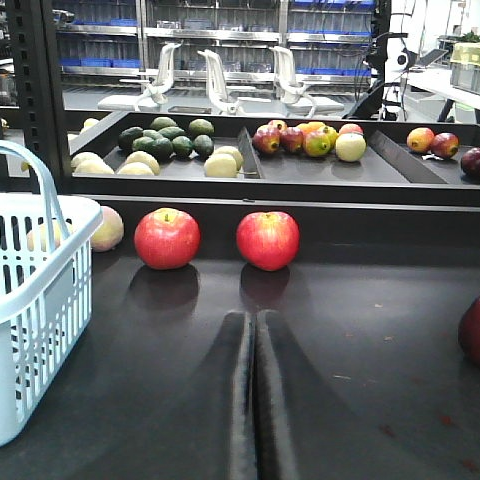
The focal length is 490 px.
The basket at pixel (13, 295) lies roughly 31.9 cm from the fingertips.
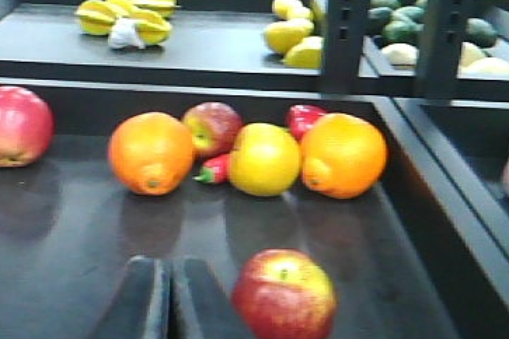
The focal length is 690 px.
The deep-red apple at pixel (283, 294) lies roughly 38.2 cm from the fingertips.
